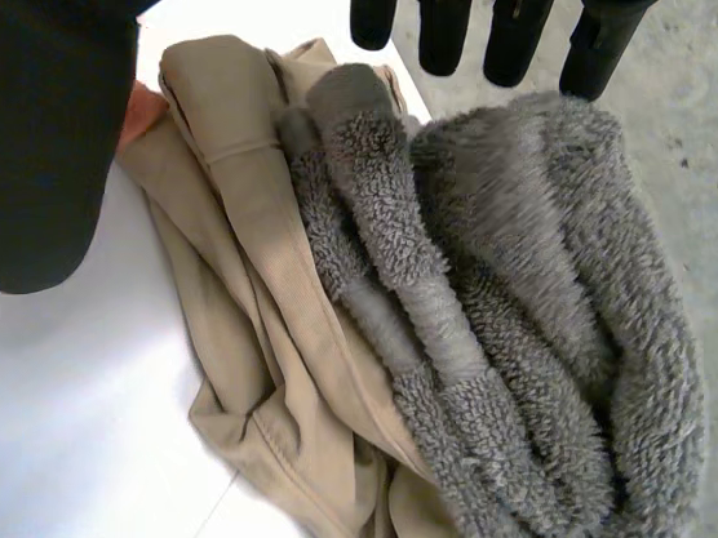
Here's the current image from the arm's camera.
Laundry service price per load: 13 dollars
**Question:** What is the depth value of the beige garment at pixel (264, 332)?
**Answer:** The beige garment at pixel (264, 332) lies at roughly 17.6 centimeters from the camera.

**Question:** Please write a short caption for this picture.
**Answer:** Soft grey and smooth tan fabrics lie side by side beneath a robot's gripper.

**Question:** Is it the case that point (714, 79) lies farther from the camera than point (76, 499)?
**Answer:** Yes

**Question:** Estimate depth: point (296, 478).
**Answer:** From the lens, point (296, 478) is about 17.3 centimeters away.

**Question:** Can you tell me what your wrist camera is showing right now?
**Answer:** I see a fluffy grey towel-like cloth beside a folded tan fabric item on a white surface, with dark gripper parts at the edges of the view.

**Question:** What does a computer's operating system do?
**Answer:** It manages the computer's hardware and lets other programs run on it.

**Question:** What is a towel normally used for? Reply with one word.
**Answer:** Drying

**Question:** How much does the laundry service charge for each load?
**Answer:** The laundry service charges 13 dollars per load.

